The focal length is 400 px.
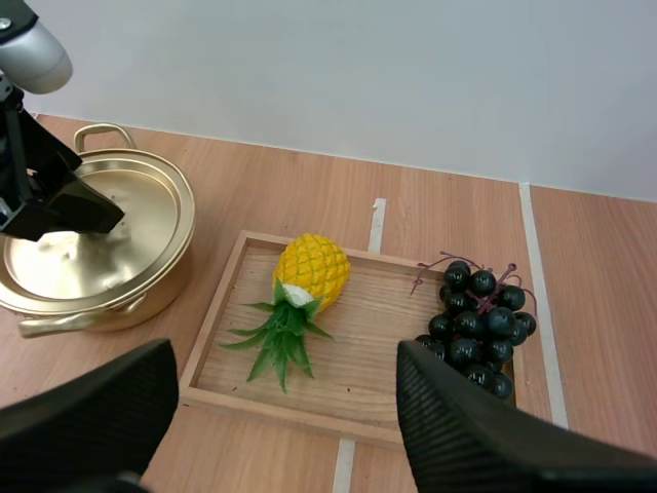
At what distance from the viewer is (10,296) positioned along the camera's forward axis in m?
0.28

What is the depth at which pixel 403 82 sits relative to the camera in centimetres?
39.2

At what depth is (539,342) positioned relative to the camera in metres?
0.35

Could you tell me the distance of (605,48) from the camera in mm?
334

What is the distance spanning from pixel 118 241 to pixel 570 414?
0.39 metres

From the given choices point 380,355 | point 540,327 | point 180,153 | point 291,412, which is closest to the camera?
point 291,412

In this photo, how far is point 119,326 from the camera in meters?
0.33

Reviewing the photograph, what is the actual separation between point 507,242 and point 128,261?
0.36 m

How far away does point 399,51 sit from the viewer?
367 millimetres

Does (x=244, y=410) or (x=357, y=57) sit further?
(x=357, y=57)

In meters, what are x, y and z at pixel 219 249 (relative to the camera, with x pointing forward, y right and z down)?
(0.401, -0.113, -0.002)

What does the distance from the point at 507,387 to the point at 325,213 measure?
0.802ft

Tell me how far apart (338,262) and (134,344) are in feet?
0.62

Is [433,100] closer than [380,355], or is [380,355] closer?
[380,355]

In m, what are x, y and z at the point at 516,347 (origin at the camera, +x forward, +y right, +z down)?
(0.330, 0.155, 0.081)

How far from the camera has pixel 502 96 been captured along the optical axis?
38.5cm

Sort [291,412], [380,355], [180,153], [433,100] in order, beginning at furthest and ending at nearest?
[180,153] > [433,100] > [380,355] > [291,412]

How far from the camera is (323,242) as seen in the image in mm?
330

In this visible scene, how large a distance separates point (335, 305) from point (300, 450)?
121 millimetres

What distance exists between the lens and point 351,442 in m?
0.30

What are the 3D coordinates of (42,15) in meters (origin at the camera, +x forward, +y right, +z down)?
(0.399, -0.291, -0.237)

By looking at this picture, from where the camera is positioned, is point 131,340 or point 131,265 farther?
point 131,340

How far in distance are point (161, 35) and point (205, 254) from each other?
223 mm
